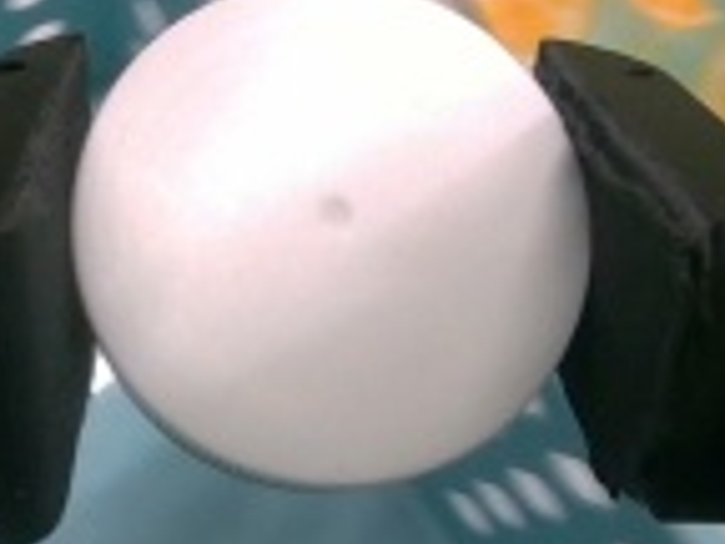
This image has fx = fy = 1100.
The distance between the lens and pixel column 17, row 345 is 2.9 in.
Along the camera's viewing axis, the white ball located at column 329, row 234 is 3.0 in out.
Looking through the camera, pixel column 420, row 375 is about 3.1 in away.
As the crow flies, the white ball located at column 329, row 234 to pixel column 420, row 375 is 0.5 in.
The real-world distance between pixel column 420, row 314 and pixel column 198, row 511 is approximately 5.6 in.
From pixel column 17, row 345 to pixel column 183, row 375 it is 0.5 in.
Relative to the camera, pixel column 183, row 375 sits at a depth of 3.0 in.
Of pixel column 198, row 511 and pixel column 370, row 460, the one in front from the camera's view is pixel column 370, row 460.
